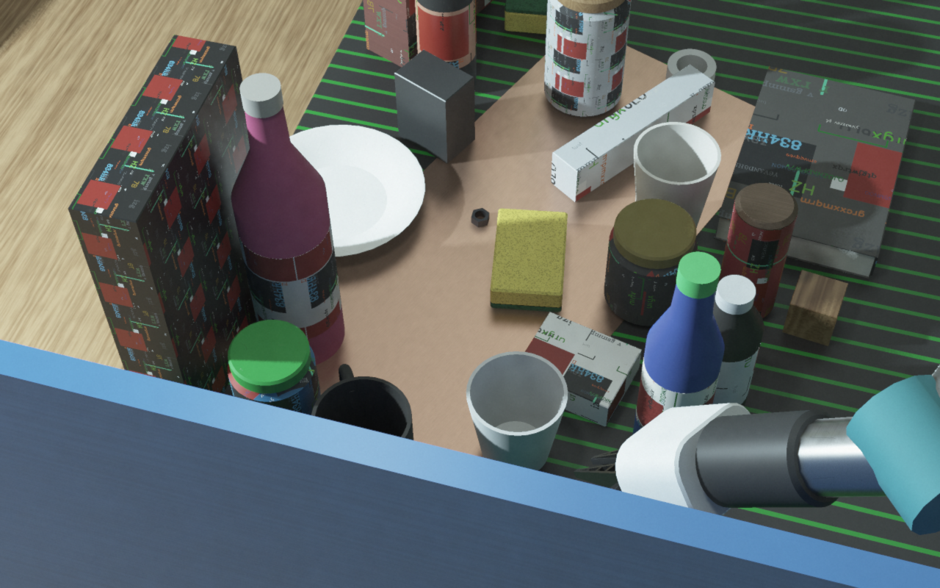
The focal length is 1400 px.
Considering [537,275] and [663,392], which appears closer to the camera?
[663,392]

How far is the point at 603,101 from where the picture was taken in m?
1.41

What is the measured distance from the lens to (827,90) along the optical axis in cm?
140.7

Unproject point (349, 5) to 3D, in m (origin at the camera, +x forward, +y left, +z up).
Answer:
(2.573, 0.221, 0.530)

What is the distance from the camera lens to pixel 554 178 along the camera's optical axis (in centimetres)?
136.4

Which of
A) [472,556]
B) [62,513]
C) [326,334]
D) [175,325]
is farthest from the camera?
[326,334]

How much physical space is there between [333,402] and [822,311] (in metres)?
0.43

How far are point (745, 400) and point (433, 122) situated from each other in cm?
40.6

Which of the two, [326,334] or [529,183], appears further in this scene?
[529,183]

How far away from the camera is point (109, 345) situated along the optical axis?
209.4cm

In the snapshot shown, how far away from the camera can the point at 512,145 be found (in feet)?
4.61

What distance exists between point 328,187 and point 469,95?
0.538 ft

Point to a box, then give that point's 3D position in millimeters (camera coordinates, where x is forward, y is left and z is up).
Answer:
(172,219), at (1032, 220, 55)

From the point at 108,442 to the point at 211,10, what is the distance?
1932 millimetres

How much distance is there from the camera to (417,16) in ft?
4.56

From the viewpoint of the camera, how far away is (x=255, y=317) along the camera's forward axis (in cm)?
122.3

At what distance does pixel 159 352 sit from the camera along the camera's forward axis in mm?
1097

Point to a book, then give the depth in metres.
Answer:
(825, 165), 1.343 metres

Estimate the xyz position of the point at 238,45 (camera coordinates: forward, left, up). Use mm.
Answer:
(2507, 415, 444)
